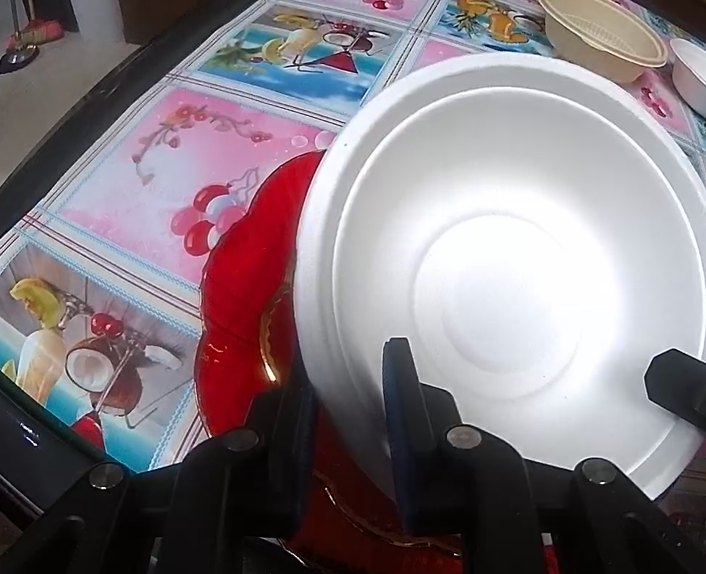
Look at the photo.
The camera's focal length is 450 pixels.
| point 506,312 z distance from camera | 159 millimeters. |
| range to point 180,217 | 220 millimeters. |
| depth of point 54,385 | 165 millimeters. |
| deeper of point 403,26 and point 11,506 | Point 403,26. |
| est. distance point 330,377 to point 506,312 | 81 millimeters. |
